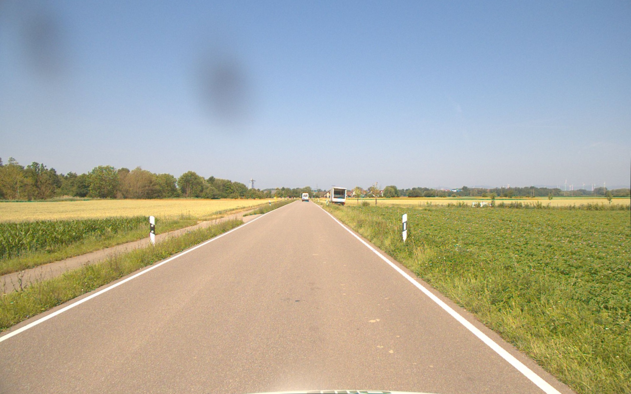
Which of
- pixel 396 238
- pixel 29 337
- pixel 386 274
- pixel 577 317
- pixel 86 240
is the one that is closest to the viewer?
pixel 577 317

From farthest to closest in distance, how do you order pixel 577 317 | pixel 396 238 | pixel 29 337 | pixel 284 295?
pixel 396 238 → pixel 284 295 → pixel 29 337 → pixel 577 317

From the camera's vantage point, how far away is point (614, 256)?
14.6 metres

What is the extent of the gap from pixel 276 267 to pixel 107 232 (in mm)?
16586

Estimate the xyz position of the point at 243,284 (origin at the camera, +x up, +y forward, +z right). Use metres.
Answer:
(-1.51, 9.30, -1.36)

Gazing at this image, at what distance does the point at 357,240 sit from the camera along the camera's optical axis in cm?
1892

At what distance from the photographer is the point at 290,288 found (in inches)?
347

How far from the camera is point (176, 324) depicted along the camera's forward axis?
20.9ft

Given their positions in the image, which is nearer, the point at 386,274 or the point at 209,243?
the point at 386,274

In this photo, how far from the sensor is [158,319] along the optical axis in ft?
22.4

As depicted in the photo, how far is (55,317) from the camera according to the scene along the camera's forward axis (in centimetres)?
721

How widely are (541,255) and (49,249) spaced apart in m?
16.0

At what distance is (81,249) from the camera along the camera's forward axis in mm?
18628

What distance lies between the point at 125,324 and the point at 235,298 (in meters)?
1.89

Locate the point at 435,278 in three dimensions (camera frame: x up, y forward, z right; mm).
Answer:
(-1442, 9462, 2058)

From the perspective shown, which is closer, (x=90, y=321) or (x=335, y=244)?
(x=90, y=321)

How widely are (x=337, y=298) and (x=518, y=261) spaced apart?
6.37m

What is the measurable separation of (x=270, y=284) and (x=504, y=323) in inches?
165

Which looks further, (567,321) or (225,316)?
(225,316)

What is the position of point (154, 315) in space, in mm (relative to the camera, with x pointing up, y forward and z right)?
(-1553, 7084, -2212)

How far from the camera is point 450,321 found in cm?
668

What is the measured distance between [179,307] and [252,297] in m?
1.08

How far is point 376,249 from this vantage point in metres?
15.5
